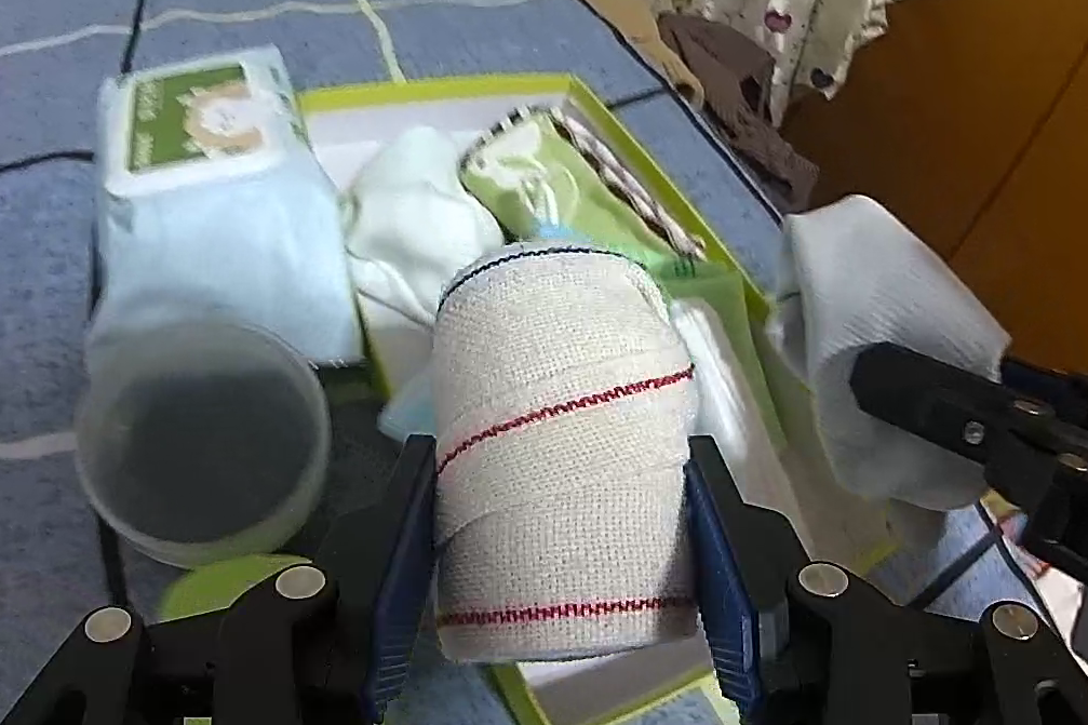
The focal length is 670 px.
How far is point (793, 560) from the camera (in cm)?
8.1
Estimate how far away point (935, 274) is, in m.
0.153
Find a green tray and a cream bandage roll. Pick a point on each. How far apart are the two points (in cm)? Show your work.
Green tray: pixel (440, 91), depth ≈ 32.2 cm
Cream bandage roll: pixel (563, 437), depth ≈ 9.8 cm
Difference across the image ≈ 13.4 cm
Depth difference = 32.2 - 9.8 = 22.4 cm
Total distance = sqrt(difference across the image^2 + depth difference^2) = sqrt(13.4^2 + 22.4^2) = 26.1 cm
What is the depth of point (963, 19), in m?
0.779
